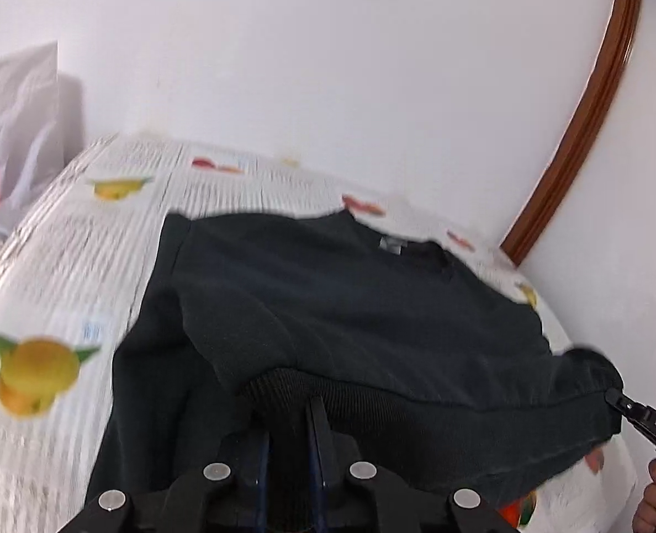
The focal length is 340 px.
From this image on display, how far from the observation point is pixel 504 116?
0.615 metres

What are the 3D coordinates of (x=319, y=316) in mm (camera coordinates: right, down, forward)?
(-6, 37, 252)

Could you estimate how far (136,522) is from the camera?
0.048 metres

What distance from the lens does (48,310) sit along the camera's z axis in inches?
6.81

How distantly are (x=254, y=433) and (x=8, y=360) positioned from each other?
179 mm

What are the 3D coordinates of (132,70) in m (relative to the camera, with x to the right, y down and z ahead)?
(-0.294, -0.331, 0.413)

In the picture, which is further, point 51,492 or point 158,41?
point 158,41

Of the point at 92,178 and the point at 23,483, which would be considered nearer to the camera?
the point at 23,483

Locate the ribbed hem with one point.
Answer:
[429, 410]

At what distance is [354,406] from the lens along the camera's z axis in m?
0.125

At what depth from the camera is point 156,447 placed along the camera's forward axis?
0.118 meters

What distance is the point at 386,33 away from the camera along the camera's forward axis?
47.8 centimetres

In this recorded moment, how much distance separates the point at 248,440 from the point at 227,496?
2.2cm

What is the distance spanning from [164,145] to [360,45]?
0.357m

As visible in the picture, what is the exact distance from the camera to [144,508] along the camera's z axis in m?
0.052

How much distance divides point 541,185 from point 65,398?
0.965m

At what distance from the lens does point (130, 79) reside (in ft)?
1.377
